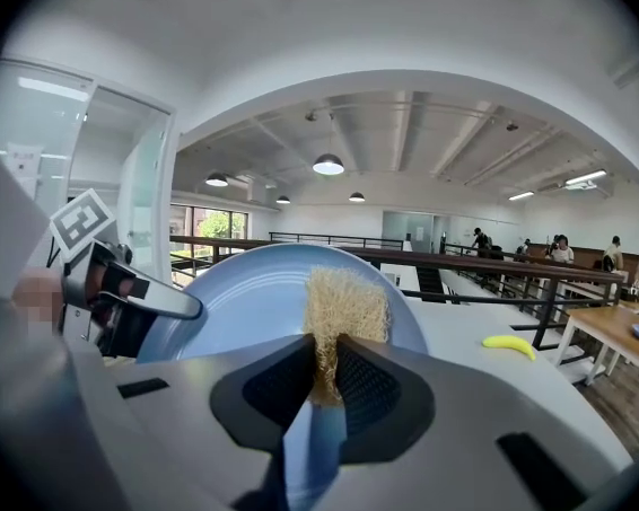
(1) In the actual world, the plate at 252,305 is how far from the surface at 473,188 in metres?
Solution: Looks like 7.86 metres.
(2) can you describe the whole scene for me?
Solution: a black-fingered gripper holds a rough, straw-coloured scrubber in front of a blue plate, while another gripper-like device with a square black and white marker is at the left. a yellow banana-shaped object lies on the white surface to the right. behind a dark railing there's a big white room with hanging lamps, tables and a few people.
(3) Tell me the distance from the viewpoint to the surface at 250,134. Give it in metres.
Solution: Estimated at 3.74 metres.
(4) Distance of the surface at 315,179 from the lens in metres?
Solution: Its depth is about 6.45 metres.
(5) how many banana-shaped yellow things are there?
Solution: there's just one.
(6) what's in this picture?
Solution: a gripper is holding a tan, fibrous scrubber against a blue plate, with a large white room in the background.
(7) Which is closer to where the photo was taken from, the surface at 285,221 or the plate at 252,305?
Solution: That would be the plate at 252,305.
